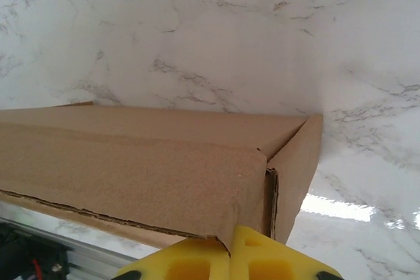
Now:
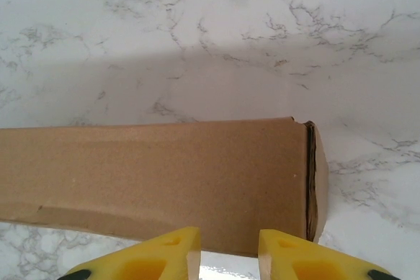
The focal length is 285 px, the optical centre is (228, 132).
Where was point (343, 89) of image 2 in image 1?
[349, 32]
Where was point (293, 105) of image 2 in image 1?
[296, 53]
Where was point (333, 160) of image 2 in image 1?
[338, 109]
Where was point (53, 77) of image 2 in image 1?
[47, 39]
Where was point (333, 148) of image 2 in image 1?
[338, 96]
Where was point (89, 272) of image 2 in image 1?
on the gripper
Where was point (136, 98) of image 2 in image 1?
[135, 56]
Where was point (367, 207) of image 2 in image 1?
[370, 151]
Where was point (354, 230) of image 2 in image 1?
[357, 172]
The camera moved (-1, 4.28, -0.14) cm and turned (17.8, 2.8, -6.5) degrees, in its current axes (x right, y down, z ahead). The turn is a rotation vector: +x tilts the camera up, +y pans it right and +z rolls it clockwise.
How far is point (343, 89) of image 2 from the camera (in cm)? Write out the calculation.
Same point in image 1: (349, 32)
Lens distortion: small
Corrected for the turn = (349, 32) rotated by (-17.8, -2.8, 6.5) degrees = (332, 138)
Parallax in y = 138 - 89 = 49 px
Pixels from centre = 138 - 132 = 6 px
Depth = (focal length * move down - pixels from centre * move ahead) / parallax = (285 * 4.28 - 6 * (-0.14)) / 49 = (1219.8 - (-0.84)) / 49 = 1220.64 / 49 = 24.9 cm
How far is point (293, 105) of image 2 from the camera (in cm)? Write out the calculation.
Same point in image 1: (296, 53)
Lens distortion: small
Corrected for the turn = (296, 53) rotated by (-17.8, -2.8, 6.5) degrees = (283, 151)
Parallax in y = 151 - 105 = 46 px
Pixels from centre = 151 - 132 = 19 px
Depth = (focal length * move down - pixels from centre * move ahead) / parallax = (285 * 4.28 - 19 * (-0.14)) / 46 = (1219.8 - (-2.66)) / 46 = 1222.46 / 46 = 26.6 cm
